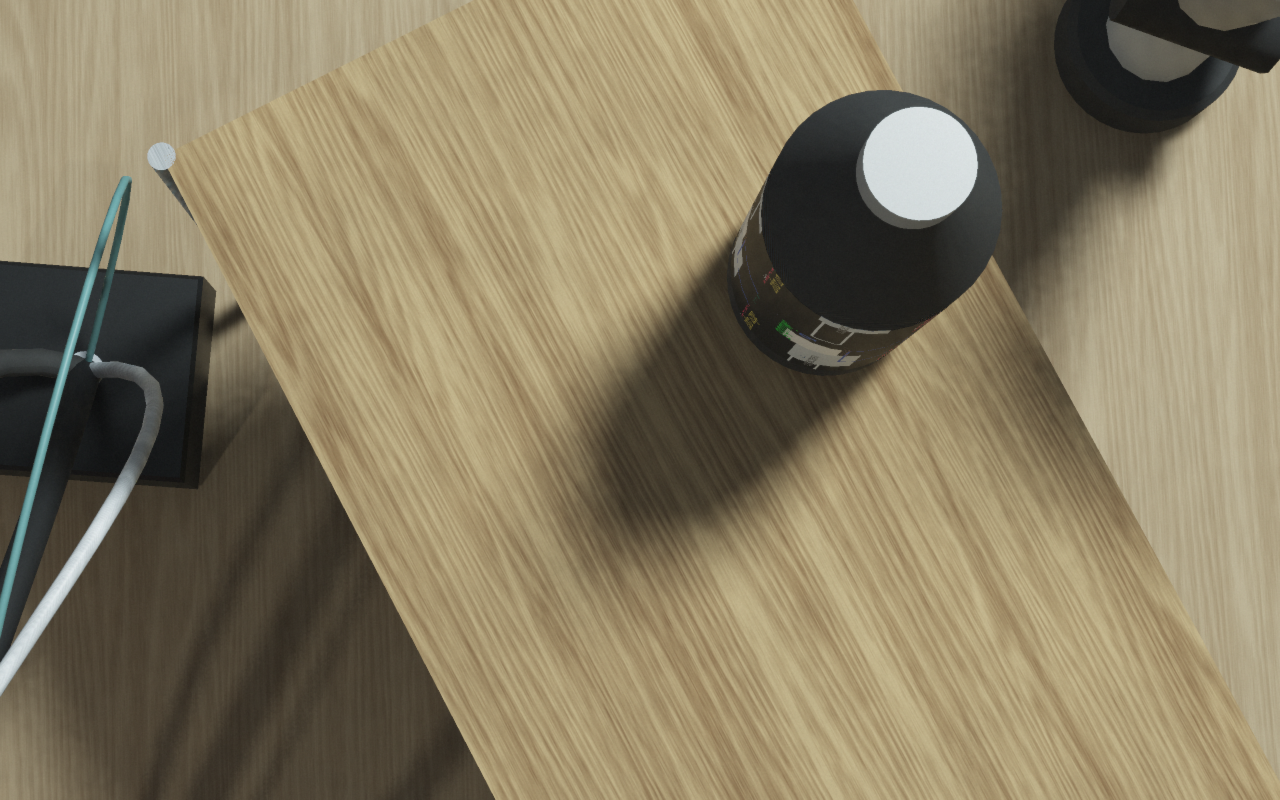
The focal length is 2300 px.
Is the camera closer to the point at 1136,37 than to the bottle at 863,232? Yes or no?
no
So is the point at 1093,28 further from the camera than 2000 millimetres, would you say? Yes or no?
no
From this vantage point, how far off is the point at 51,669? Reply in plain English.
In camera coordinates, the point at 51,669 has a depth of 1065 millimetres.
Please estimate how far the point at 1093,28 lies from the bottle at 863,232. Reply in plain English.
A straight line from the point at 1093,28 to the bottle at 863,232 would be 505 millimetres long.
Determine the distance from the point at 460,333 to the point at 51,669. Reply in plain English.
The estimated distance from the point at 51,669 to the point at 460,333 is 386 millimetres.
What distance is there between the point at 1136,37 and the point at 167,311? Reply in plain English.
Measured point to point, the point at 1136,37 and the point at 167,311 are 458 millimetres apart.
